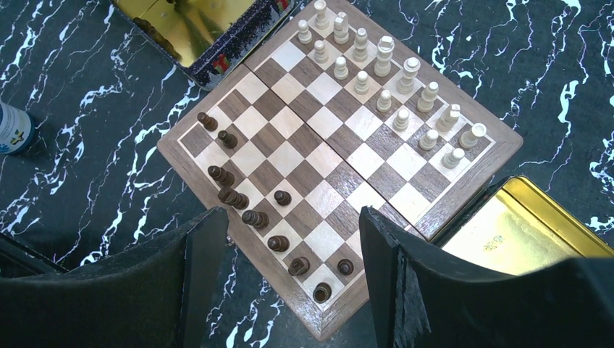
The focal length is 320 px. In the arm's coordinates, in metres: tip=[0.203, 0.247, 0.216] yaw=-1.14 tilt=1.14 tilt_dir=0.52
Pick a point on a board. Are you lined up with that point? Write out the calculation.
Board: pixel (321, 148)
Spot straight below the gripper: (328, 238)
Offset right in the image: about -0.006 m
Offset up in the image: about 0.095 m
Image right, in the arm's axes = (cos(yaw), sin(yaw)) = (cos(-1.14), sin(-1.14)) = (0.418, -0.909)
Image up, in the arm's axes = (-sin(yaw), cos(yaw)) = (0.909, 0.418)
Move = offset right * image right + offset up * image up = -0.006 * (0.418, -0.909) + 0.095 * (0.909, 0.418) = (0.084, 0.045) m
Goal = tip + move = (0.203, 0.247) + (0.084, 0.045) = (0.287, 0.292) m
Length of the move = sqrt(0.084^2 + 0.045^2) = 0.095 m
Lined up (within 0.02 m)? 0.095 >= 0.02, so no
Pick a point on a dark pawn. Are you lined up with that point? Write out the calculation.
Dark pawn: pixel (220, 174)
Spot straight below the gripper: (328, 238)
Offset right in the image: about -0.104 m
Offset up in the image: about 0.063 m
Image right, in the arm's axes = (cos(yaw), sin(yaw)) = (cos(-1.14), sin(-1.14)) = (0.418, -0.909)
Image up, in the arm's axes = (-sin(yaw), cos(yaw)) = (0.909, 0.418)
Move = offset right * image right + offset up * image up = -0.104 * (0.418, -0.909) + 0.063 * (0.909, 0.418) = (0.014, 0.121) m
Goal = tip + move = (0.203, 0.247) + (0.014, 0.121) = (0.217, 0.368) m
Length of the move = sqrt(0.014^2 + 0.121^2) = 0.122 m
Lined up (within 0.02 m)? 0.122 >= 0.02, so no
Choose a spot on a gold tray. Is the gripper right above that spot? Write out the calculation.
Gold tray: pixel (520, 235)
Spot straight below the gripper: (328, 238)
Offset right in the image: about 0.191 m
Offset up in the image: about 0.001 m
Image right, in the arm's axes = (cos(yaw), sin(yaw)) = (cos(-1.14), sin(-1.14)) = (0.418, -0.909)
Image up, in the arm's axes = (-sin(yaw), cos(yaw)) = (0.909, 0.418)
Move = offset right * image right + offset up * image up = 0.191 * (0.418, -0.909) + 0.001 * (0.909, 0.418) = (0.081, -0.173) m
Goal = tip + move = (0.203, 0.247) + (0.081, -0.173) = (0.284, 0.074) m
Length of the move = sqrt(0.081^2 + (-0.173)^2) = 0.191 m
Lined up (within 0.02 m)? 0.191 >= 0.02, so no
